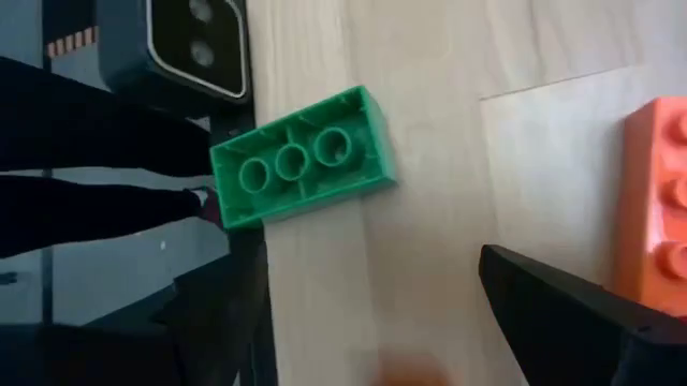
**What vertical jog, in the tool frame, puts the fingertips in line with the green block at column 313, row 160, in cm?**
Up by 2.4 cm.

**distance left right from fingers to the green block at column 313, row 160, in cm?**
Left by 2.2 cm.

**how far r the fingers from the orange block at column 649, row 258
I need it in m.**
0.069 m.

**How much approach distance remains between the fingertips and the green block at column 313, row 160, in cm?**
2.2 cm.

